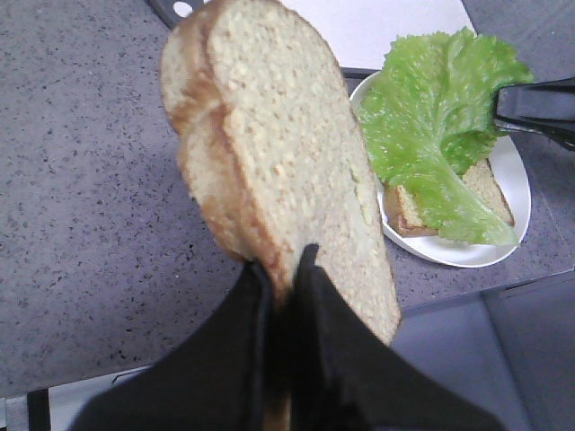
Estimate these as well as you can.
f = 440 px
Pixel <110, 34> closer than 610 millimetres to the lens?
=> Yep
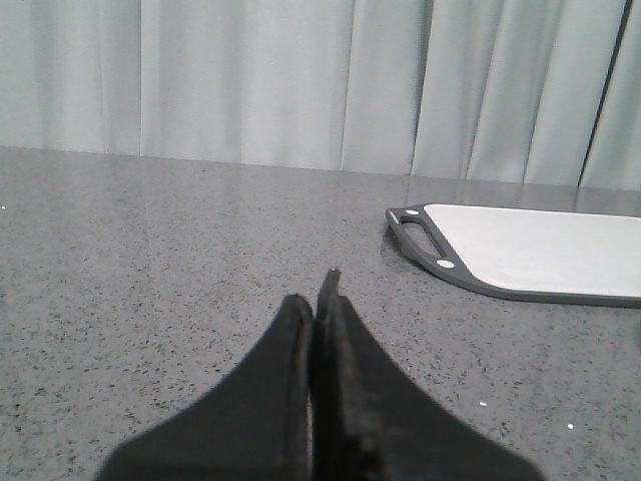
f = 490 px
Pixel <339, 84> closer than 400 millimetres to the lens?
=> Nope
